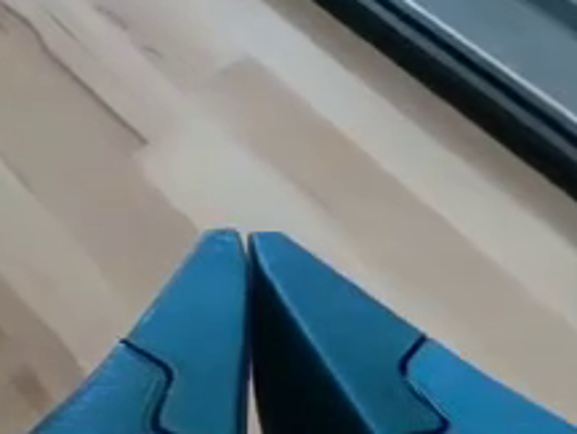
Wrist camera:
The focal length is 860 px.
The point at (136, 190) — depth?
roughly 37.5 centimetres
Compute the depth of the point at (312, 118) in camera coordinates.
roughly 41.0 centimetres
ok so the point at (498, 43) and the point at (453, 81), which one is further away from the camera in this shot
the point at (498, 43)
